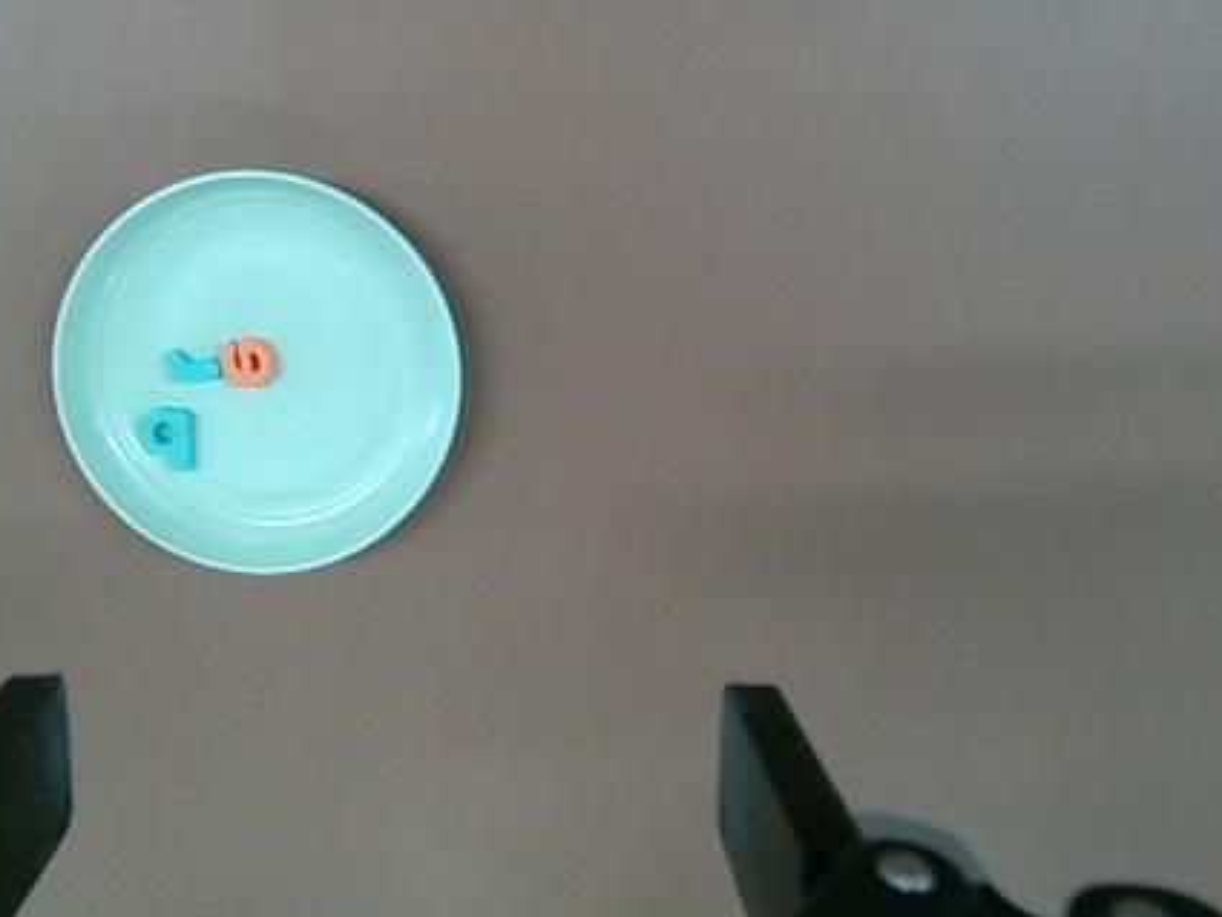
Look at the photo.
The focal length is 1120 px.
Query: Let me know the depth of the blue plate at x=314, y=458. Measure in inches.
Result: Somewhere near 22.1 inches.
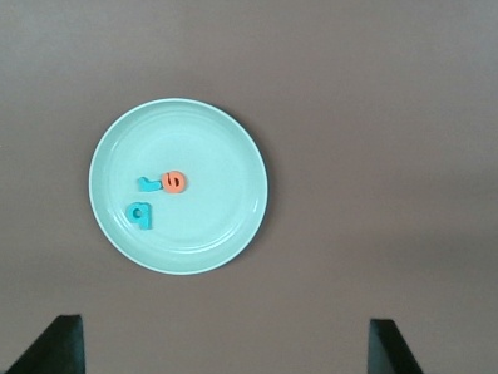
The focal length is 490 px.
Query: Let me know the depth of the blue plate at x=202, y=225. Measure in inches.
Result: Somewhere near 22.0 inches.
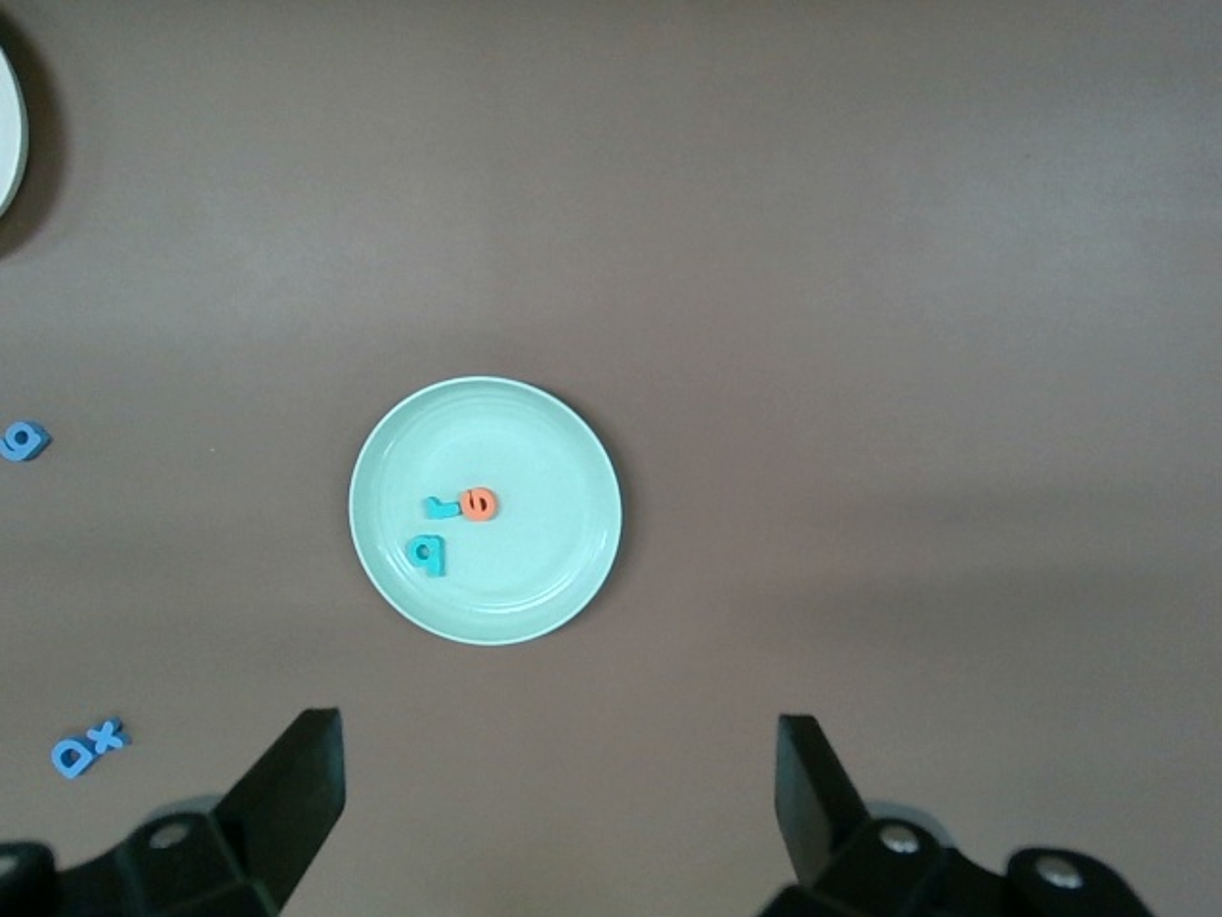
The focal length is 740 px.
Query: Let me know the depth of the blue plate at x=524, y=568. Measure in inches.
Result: Somewhere near 22.0 inches.
